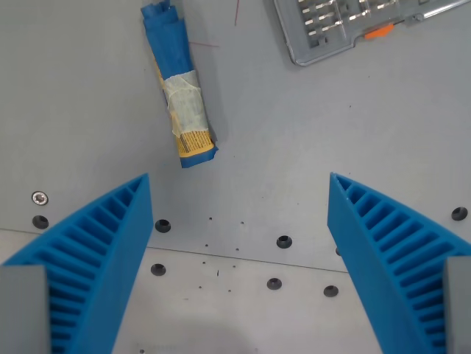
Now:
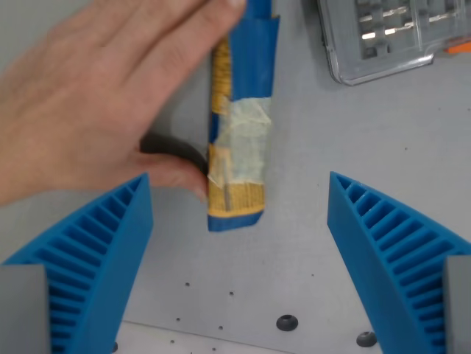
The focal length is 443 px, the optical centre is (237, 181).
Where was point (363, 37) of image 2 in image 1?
[309, 34]
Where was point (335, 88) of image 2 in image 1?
[297, 69]
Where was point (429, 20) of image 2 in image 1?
[349, 19]
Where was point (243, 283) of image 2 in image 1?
[250, 214]
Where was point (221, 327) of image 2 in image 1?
[237, 249]
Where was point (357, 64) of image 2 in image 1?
[307, 52]
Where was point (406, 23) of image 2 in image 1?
[335, 22]
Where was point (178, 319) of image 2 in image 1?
[206, 245]
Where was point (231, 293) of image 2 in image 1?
[242, 222]
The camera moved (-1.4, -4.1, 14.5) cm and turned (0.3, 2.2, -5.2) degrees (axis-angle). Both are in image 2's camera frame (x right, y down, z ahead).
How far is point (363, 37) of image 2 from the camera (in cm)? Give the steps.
Same point in image 1: (309, 34)
Lens distortion: small
With the camera's turn undone = (309, 34) rotated by (-0.3, -2.2, 5.2) degrees = (304, 44)
Disparity in x = 304 - 363 = -59 px
Pixels from centre = 304 - 237 = 67 px
Depth = (focal length * move right - pixels from centre * move ahead) / disparity = (443 * (-1.4) - 67 * 14.5) / (-59) = (-620.2 - 971.5) / (-59) = -1591.7 / (-59) = 27.0 cm
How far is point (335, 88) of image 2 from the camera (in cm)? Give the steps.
Same point in image 1: (297, 69)
Lens distortion: small
With the camera's turn undone = (297, 69) rotated by (-0.3, -2.2, 5.2) degrees = (289, 77)
Disparity in x = 289 - 335 = -46 px
Pixels from centre = 289 - 237 = 52 px
Depth = (focal length * move right - pixels from centre * move ahead) / disparity = (443 * (-1.4) - 52 * 14.5) / (-46) = (-620.2 - 754) / (-46) = -1374.2 / (-46) = 29.9 cm
